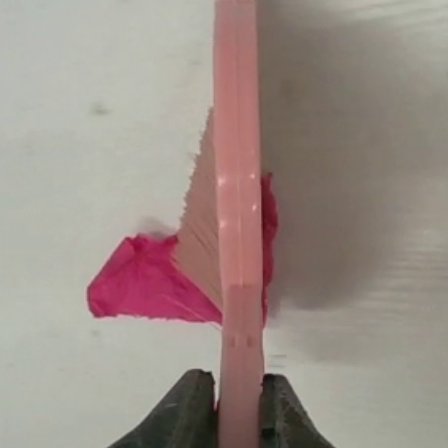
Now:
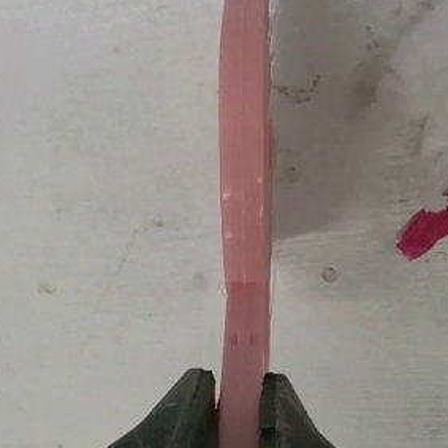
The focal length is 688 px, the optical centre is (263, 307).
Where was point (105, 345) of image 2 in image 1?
[162, 189]
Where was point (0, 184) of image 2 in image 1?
out of view
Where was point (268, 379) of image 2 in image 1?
on the gripper
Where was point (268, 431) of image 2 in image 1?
on the gripper
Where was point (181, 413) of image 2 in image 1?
on the gripper
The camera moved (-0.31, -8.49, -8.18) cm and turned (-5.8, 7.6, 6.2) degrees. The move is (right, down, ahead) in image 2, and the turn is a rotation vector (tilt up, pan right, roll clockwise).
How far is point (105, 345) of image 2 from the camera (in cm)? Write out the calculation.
Match in image 1: (162, 189)
Lens distortion: small
With the camera's turn undone = (162, 189) rotated by (5.8, -7.6, -6.2) degrees = (46, 128)
Parallax in y = 128 - 345 = -217 px
Pixels from centre = 128 - 307 = -179 px
Depth = (focal length * move down - pixels from centre * move ahead) / parallax = (688 * (-8.49) - (-179) * (-8.18)) / (-217) = (-5841.12 - 1464.22) / (-217) = -7305.34 / (-217) = 33.7 cm
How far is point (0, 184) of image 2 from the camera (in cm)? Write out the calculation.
Match in image 1: out of view, so can't triangulate
Depth by eye ≈ 30.7 cm
